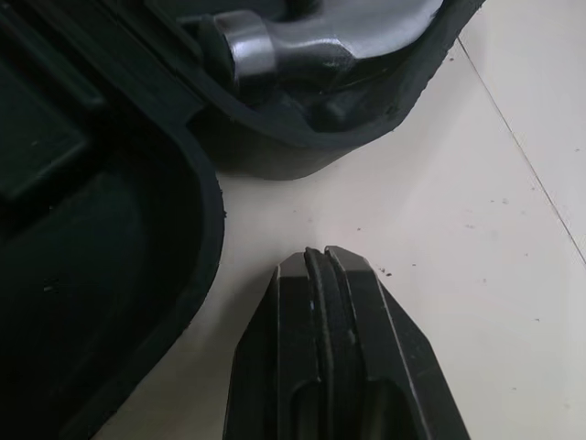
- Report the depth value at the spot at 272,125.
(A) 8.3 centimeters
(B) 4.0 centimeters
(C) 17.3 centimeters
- A
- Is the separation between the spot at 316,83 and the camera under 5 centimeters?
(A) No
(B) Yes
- A
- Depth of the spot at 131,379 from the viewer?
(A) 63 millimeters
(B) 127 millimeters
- A
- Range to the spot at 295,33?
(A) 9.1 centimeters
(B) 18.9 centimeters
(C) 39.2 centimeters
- A
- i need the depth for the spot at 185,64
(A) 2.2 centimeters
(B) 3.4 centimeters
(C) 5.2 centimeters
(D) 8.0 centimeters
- D
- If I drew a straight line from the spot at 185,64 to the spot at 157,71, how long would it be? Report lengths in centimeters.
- 0.6 centimeters.
